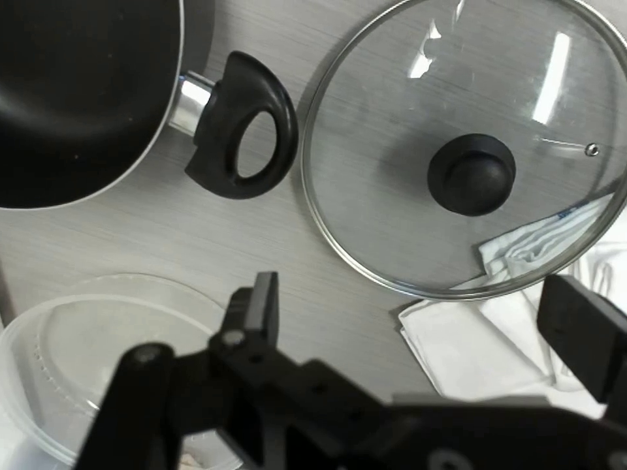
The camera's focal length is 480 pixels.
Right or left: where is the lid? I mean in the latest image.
left
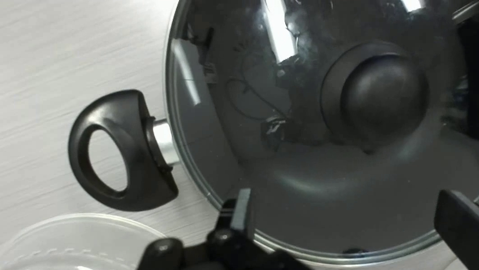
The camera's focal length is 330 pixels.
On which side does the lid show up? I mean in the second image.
right
